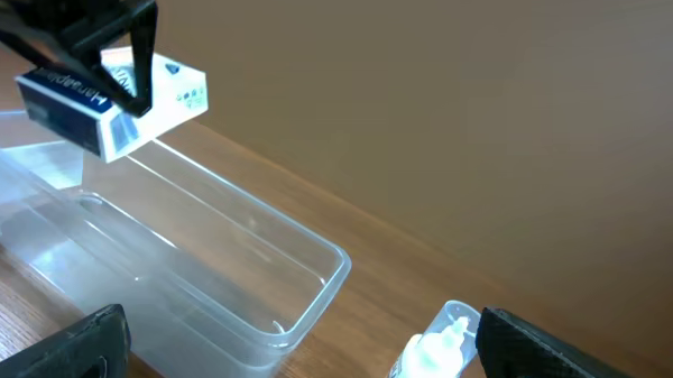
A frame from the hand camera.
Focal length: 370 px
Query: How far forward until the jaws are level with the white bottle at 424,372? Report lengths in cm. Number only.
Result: 8.3
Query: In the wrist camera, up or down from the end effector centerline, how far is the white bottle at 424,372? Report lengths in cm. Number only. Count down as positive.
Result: +12.2
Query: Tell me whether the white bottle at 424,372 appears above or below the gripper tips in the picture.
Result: below
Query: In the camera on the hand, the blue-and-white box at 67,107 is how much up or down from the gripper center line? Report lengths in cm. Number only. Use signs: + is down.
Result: -2.4
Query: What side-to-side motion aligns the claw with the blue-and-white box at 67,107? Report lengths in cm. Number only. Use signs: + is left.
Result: +15.7
